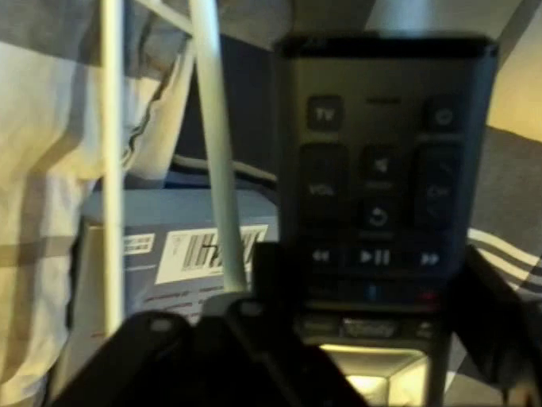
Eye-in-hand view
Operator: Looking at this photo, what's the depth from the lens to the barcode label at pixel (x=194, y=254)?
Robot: roughly 27.6 centimeters
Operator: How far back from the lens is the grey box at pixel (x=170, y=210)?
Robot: roughly 26.6 centimeters
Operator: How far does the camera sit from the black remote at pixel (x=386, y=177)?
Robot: roughly 13.4 centimeters
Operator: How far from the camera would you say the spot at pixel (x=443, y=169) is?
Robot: roughly 13.3 centimeters
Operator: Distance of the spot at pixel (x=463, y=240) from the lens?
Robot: roughly 14.2 centimeters
